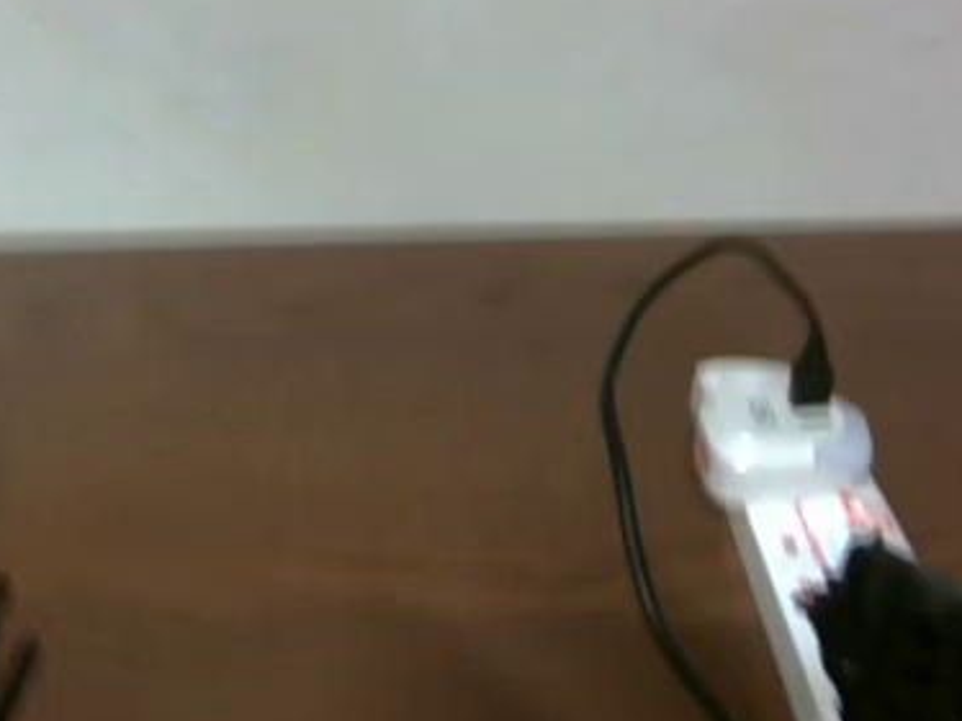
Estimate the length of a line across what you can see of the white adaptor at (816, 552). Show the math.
True span ~ 7.0 cm
Endpoints: (749, 579), (895, 522)
Apparent span = sqrt((895 - 749)**2 + (579 - 522)**2) = 157 px
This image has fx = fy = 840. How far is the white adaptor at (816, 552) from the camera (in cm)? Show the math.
Depth = focal length * true span / apparent span = 840 * 7.0 / 157 = 37.5 cm
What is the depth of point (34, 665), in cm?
35.5
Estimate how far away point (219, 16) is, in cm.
57.9
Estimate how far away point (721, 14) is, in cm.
55.0
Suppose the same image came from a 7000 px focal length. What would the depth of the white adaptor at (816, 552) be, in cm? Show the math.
Depth = focal length * true span / apparent span = 7000 * 7.0 / 157 = 312.1 cm
